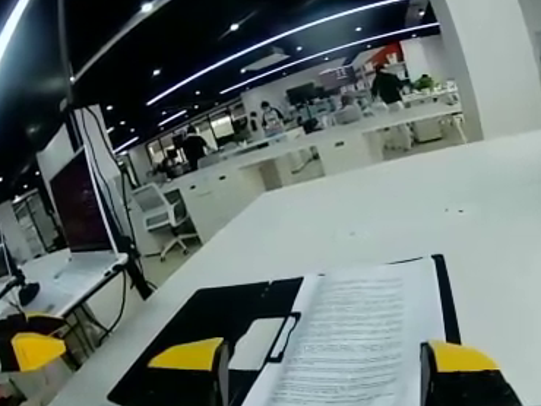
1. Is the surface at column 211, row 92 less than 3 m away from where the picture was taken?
nope
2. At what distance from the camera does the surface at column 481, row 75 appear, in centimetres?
205.1 cm
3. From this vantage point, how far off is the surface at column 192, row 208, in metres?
3.080 m
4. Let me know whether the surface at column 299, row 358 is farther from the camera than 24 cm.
yep
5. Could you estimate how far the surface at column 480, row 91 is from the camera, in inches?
82.9 in
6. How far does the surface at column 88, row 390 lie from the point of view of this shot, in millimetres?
398 mm
